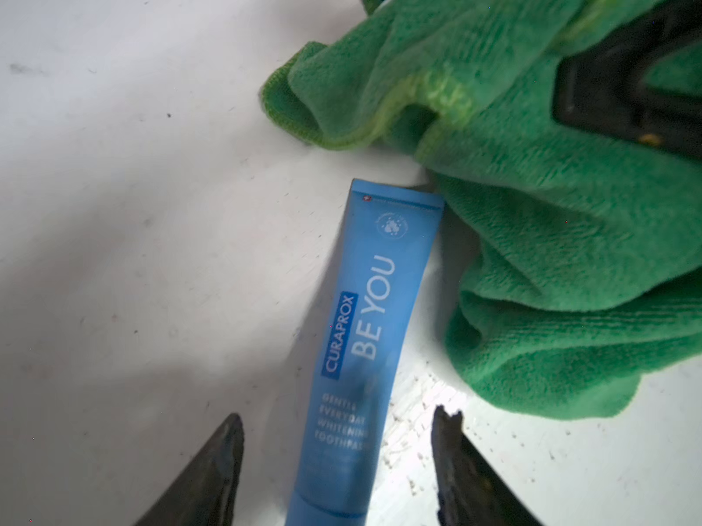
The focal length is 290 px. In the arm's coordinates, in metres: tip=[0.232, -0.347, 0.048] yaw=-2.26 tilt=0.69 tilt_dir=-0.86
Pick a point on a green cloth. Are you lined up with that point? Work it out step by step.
Green cloth: at (609, 283)
Going straight down, the gripper lands at: (325, 404)
Gap right in the image ≈ 0.068 m
Gap up in the image ≈ 0.039 m
Image right, in the arm's axes = (cos(yaw), sin(yaw)) = (cos(-2.26), sin(-2.26)) = (-0.636, -0.772)
Image up, in the arm's axes = (-sin(yaw), cos(yaw)) = (0.772, -0.636)
Move = gap right × image right + gap up × image up = 0.068 × (-0.636, -0.772) + 0.039 × (0.772, -0.636) = (-0.013, -0.077) m
Target = tip + move = (0.232, -0.347) + (-0.013, -0.077) = (0.219, -0.424) m
Length of the move = √((-0.013)² + (-0.077)²) = 0.078 m
Lined up (within 0.02 m)? 0.078 ≥ 0.02, so no
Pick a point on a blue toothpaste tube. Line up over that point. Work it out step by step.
Blue toothpaste tube: at (392, 216)
Going straight down, the gripper lands at: (325, 404)
Gap right in the image ≈ 0.031 m
Gap up in the image ≈ 0.074 m
Image right, in the arm's axes = (cos(yaw), sin(yaw)) = (cos(-2.26), sin(-2.26)) = (-0.636, -0.772)
Image up, in the arm's axes = (-sin(yaw), cos(yaw)) = (0.772, -0.636)
Move = gap right × image right + gap up × image up = 0.031 × (-0.636, -0.772) + 0.074 × (0.772, -0.636) = (0.037, -0.071) m
Target = tip + move = (0.232, -0.347) + (0.037, -0.071) = (0.269, -0.418) m
Length of the move = √(0.037² + (-0.071)²) = 0.080 m
Lined up to begin with (within 0.02 m)? 0.080 ≥ 0.02, so no
